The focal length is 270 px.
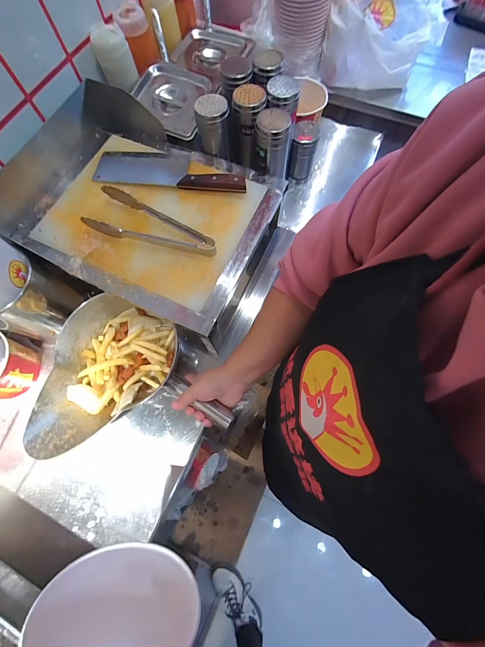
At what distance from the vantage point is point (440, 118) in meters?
0.181

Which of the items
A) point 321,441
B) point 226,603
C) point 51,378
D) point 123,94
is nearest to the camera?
point 321,441

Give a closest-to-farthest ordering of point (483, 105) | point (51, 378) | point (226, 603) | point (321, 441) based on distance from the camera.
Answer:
1. point (483, 105)
2. point (321, 441)
3. point (51, 378)
4. point (226, 603)

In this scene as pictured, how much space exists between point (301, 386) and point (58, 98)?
70.1cm

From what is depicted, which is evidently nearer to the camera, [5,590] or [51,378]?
[5,590]

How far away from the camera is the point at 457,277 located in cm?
16.3

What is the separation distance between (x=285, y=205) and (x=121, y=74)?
0.428m

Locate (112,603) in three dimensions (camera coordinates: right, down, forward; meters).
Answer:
(-0.129, 0.277, 0.265)

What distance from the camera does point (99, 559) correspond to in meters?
0.264

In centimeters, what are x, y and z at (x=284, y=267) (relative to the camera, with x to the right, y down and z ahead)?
(5.6, -7.5, 35.7)

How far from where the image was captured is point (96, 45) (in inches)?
19.65

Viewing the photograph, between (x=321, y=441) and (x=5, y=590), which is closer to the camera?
(x=321, y=441)

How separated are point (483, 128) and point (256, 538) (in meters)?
1.349

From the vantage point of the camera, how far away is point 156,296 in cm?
43.7

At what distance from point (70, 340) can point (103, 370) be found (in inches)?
3.21

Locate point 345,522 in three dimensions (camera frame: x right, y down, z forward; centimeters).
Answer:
(10.1, 19.5, 26.3)

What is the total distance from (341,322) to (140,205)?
0.414 m

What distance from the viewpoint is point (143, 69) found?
0.565m

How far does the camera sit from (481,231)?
0.163 meters

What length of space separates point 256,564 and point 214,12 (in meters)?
1.835

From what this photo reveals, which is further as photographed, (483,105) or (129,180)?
(129,180)

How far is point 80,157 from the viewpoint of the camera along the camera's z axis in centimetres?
53.3

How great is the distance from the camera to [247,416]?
2.748 feet
